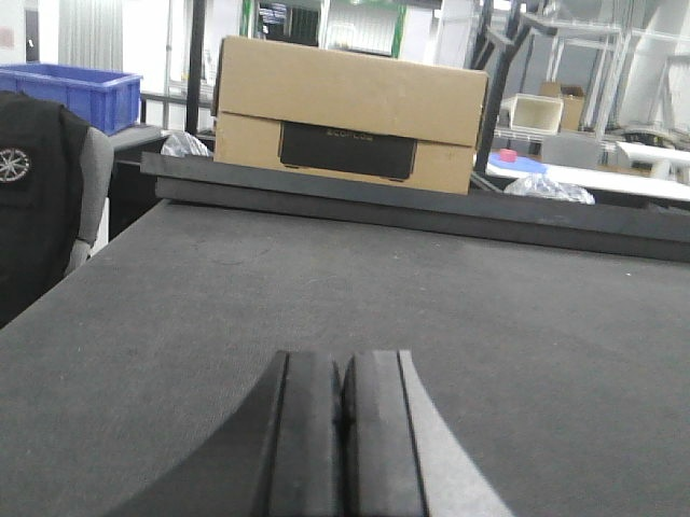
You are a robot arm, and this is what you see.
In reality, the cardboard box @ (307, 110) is twenty-one centimetres wide.
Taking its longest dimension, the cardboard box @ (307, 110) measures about forty-four centimetres.
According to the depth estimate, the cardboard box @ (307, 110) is ninety centimetres from the camera.
